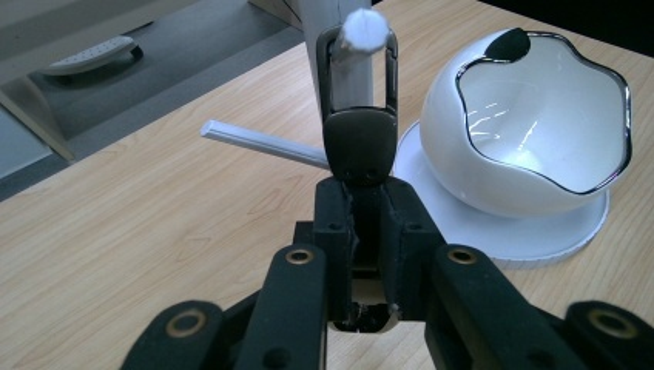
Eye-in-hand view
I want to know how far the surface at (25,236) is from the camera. 30.6 centimetres
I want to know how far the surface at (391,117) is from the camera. 9.5 centimetres
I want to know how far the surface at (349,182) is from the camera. 11.0 centimetres
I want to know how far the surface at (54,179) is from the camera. 34.7 centimetres
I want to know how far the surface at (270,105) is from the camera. 38.4 centimetres
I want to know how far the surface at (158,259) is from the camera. 27.8 centimetres
